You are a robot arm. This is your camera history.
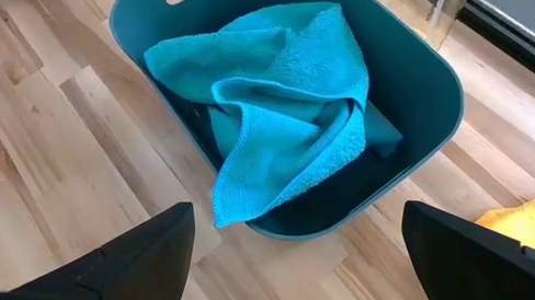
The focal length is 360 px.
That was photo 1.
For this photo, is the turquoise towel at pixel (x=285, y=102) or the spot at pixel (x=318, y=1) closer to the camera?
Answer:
turquoise towel at pixel (x=285, y=102)
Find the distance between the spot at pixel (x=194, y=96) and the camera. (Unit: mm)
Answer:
317
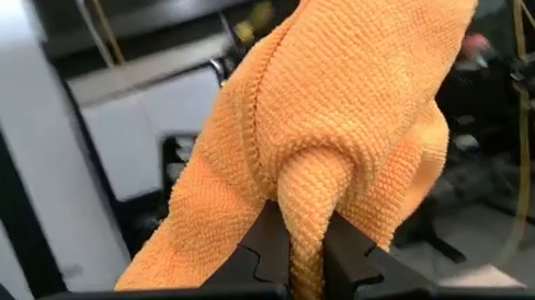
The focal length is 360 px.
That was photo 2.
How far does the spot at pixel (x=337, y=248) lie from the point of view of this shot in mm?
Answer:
75
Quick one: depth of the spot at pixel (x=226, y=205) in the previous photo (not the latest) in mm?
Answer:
220
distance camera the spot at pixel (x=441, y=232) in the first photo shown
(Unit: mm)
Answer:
86
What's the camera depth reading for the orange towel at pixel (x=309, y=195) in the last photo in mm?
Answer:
87
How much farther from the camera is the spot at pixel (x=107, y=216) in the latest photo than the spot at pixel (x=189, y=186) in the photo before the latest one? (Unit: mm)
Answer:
2736
